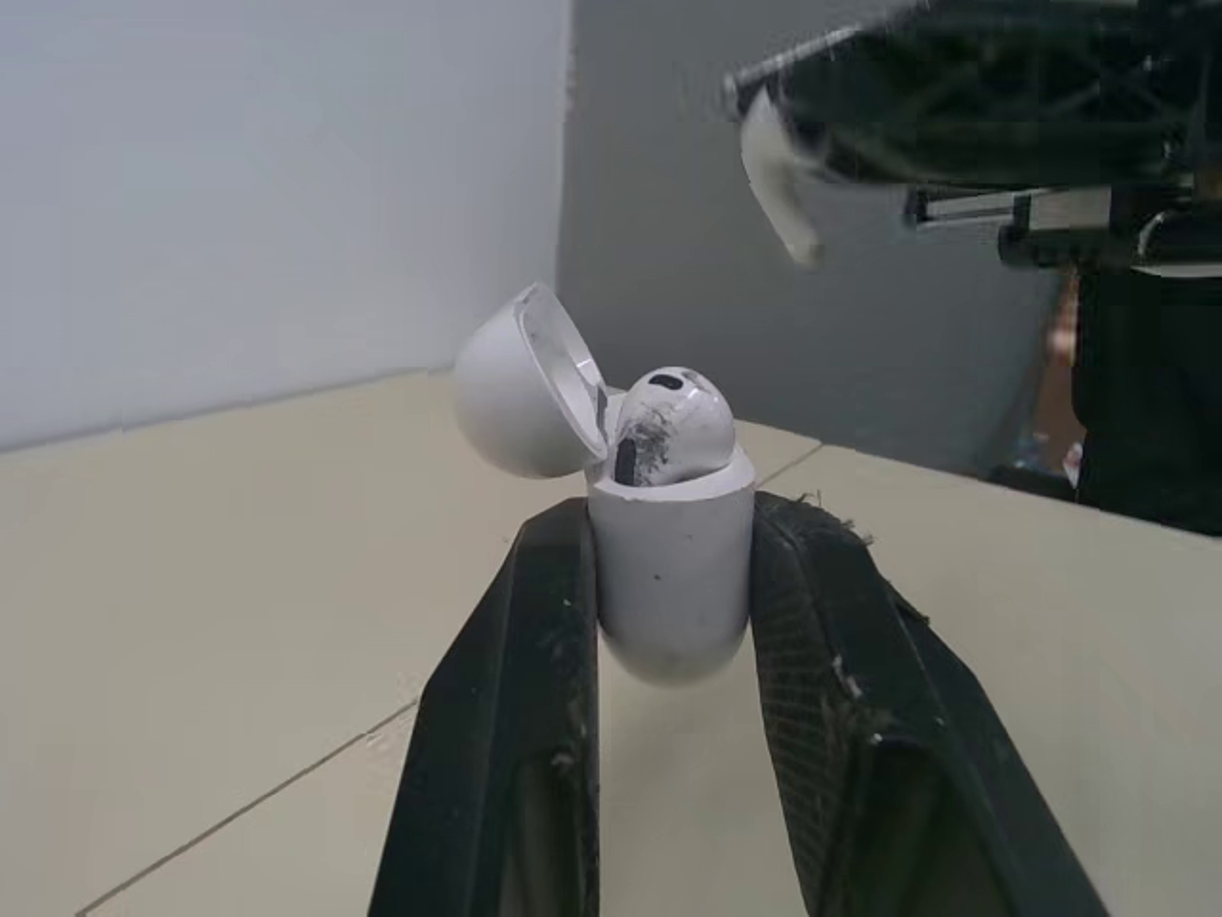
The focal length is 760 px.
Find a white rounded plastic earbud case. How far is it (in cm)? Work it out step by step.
Position in the image: (537, 411)
Edges: (508, 302), (740, 641)
Size in pixels = √((740 − 508)² + (641 − 302)²) = 411 px
Physical size ≈ 4.7 cm
Depth = focal length × physical size ÷ size in pixels = 760 × 4.7 ÷ 411 = 8.7 cm
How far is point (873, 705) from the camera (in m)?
0.06
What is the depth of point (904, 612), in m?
0.07
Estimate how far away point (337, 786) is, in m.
0.25
